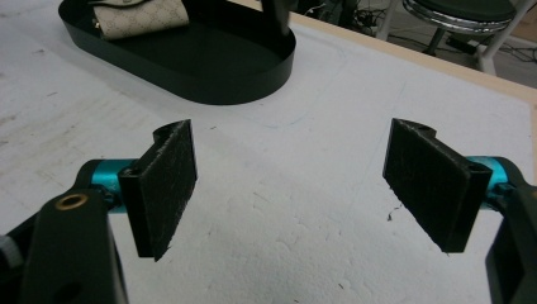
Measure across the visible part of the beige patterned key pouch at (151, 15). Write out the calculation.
True span ≈ 10.4 cm
Opposite edges: (94, 21), (185, 12)
Span in pixels = sqrt((185 - 94)^2 + (21 - 12)^2) = 91 px
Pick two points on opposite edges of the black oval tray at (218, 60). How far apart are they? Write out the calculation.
True span ≈ 22.7 cm
Opposite edges: (89, 52), (293, 52)
Span in pixels = 293 - 89 = 204 px
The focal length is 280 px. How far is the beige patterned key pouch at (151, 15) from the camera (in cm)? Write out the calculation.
Distance = focal length * true span / span in pixels = 280 * 10.4 / 91 = 32.0 cm
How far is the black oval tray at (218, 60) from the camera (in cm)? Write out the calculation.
Distance = focal length * true span / span in pixels = 280 * 22.7 / 204 = 31.2 cm
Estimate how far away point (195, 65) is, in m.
0.306
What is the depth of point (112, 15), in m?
0.318
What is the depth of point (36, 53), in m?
0.306
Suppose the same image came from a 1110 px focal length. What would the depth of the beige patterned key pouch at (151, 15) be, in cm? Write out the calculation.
Distance = focal length * true span / span in pixels = 1110 * 10.4 / 91 = 126.9 cm
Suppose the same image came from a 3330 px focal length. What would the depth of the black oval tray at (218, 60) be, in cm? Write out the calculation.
Distance = focal length * true span / span in pixels = 3330 * 22.7 / 204 = 370.5 cm
